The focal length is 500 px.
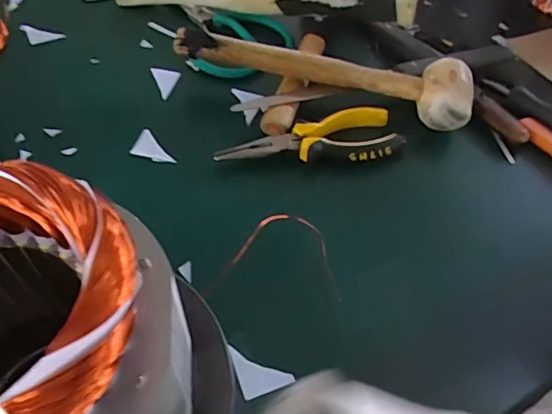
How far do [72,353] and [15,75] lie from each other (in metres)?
0.423

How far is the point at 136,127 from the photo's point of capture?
449 mm

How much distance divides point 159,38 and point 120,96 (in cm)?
9.7

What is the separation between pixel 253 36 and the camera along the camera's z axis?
21.59 inches

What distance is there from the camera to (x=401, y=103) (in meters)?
0.464

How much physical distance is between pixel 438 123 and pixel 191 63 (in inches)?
9.78

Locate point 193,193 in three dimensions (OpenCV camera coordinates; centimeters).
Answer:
(-6.9, -1.1, 41.8)

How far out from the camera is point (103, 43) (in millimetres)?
527

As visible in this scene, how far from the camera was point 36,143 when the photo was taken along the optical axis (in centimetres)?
43.8

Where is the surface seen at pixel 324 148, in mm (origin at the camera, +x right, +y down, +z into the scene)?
(39, -47, 408)

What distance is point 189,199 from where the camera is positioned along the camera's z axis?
16.44 inches

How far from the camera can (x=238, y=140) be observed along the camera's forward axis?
0.437 m

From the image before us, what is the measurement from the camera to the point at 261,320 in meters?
0.390

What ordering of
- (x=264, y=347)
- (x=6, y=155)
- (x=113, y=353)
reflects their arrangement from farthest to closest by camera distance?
(x=6, y=155)
(x=264, y=347)
(x=113, y=353)

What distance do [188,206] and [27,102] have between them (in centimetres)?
19.8

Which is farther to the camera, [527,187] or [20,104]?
[20,104]

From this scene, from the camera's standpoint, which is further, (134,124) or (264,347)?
(134,124)

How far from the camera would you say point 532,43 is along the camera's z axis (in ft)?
2.175

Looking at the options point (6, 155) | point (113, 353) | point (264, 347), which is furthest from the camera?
point (6, 155)

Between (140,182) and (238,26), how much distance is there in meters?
0.233

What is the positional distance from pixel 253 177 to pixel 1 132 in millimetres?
228

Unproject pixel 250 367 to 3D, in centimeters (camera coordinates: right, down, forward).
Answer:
(-1.6, 10.2, 31.8)

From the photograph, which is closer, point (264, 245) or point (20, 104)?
point (264, 245)
